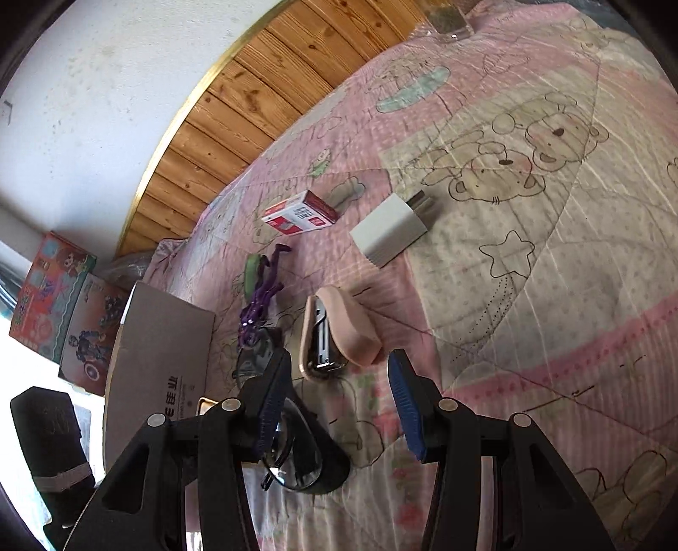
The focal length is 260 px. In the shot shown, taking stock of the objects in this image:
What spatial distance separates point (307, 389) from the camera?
16.8cm

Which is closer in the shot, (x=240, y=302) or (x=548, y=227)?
(x=548, y=227)

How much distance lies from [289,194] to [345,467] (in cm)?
30.6

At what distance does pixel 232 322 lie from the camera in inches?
11.22

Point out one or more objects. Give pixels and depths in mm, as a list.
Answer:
- pink stapler [339, 330]: 143 mm
- red-and-white staple box [298, 214]: 221 mm
- white charger [391, 230]: 153 mm

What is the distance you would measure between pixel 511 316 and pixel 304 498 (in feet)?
0.55

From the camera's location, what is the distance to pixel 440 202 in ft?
0.51

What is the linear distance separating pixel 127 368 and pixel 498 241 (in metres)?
0.35

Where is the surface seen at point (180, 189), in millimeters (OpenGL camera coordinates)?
(-434, 269, -585)

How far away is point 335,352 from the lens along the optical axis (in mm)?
148

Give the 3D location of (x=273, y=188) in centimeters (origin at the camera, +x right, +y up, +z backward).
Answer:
(-10.0, 15.2, -37.1)

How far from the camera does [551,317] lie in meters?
0.09

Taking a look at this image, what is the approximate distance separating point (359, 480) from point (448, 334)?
0.10 meters

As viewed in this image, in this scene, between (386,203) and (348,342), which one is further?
(386,203)

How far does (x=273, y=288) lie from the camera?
21.1 cm

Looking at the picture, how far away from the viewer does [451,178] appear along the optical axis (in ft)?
0.52

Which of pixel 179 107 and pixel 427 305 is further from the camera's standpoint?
pixel 179 107

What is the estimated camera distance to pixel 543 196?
10.7 cm
